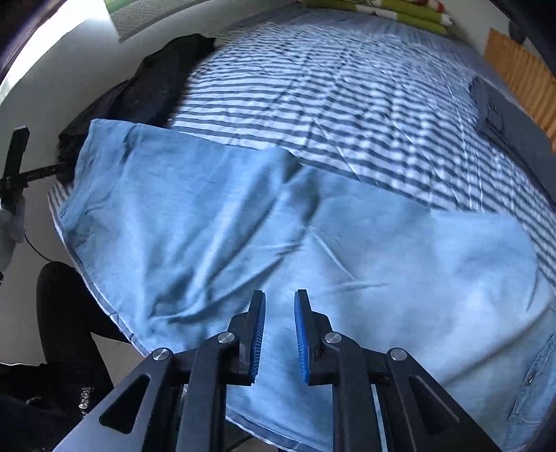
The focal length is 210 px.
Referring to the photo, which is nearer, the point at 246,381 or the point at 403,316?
the point at 246,381

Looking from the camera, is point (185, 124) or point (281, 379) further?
point (185, 124)

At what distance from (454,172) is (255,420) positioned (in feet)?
1.072

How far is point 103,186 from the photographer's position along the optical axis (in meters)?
0.268

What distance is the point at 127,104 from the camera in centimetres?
31.0

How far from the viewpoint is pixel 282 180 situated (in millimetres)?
203

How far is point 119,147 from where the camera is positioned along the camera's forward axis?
26.7cm

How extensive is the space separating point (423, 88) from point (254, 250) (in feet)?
1.249

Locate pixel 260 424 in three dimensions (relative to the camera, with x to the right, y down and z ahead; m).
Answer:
(-0.014, 0.148, 0.124)

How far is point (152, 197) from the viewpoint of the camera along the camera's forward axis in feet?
0.757

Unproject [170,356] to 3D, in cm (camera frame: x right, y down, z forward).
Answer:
(-4.0, 4.4, 6.5)

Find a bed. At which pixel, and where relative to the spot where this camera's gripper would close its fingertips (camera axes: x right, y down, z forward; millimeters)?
(347, 104), offset (100, -231, 122)

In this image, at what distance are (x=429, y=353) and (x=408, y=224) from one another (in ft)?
0.381

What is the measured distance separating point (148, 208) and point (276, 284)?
0.182 metres

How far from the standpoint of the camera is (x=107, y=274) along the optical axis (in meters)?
0.210

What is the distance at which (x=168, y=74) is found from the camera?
341mm

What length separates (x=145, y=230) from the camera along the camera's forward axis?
217mm

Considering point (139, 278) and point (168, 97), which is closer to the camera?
point (139, 278)
